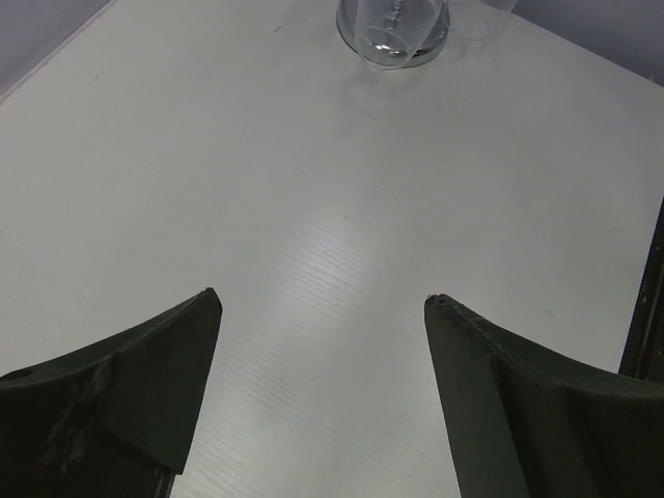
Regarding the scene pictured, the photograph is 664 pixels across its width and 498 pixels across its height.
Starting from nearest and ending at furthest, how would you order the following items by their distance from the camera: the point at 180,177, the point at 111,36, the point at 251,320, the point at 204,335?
the point at 204,335, the point at 251,320, the point at 180,177, the point at 111,36

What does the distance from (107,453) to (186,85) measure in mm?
468

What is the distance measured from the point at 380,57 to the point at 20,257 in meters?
0.456

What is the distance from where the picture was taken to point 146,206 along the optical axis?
16.20 inches

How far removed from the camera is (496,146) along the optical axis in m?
0.486

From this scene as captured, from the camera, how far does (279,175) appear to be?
44.0 centimetres

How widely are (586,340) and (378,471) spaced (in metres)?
0.252

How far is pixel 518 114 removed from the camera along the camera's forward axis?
1.663ft

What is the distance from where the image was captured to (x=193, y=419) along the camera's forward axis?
0.127 m

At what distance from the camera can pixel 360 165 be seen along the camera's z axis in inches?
17.95

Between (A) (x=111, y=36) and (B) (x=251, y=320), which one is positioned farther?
(A) (x=111, y=36)

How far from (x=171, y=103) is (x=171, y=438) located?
433mm

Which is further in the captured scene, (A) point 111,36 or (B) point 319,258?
(A) point 111,36

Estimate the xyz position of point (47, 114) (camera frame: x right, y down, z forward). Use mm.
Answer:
(-311, -151, 434)

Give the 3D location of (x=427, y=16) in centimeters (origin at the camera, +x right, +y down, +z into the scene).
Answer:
(12.6, -32.2, 54.5)

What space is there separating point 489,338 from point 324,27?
524 millimetres

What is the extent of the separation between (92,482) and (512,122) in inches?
21.32

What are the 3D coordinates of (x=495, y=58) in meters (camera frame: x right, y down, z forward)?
(0.214, -0.260, 0.535)

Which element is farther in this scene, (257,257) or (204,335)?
(257,257)

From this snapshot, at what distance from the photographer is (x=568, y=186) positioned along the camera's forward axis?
47.8cm

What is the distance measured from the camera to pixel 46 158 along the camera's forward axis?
0.417 m

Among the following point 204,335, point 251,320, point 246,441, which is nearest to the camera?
point 204,335

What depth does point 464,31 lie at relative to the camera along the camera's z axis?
545 mm
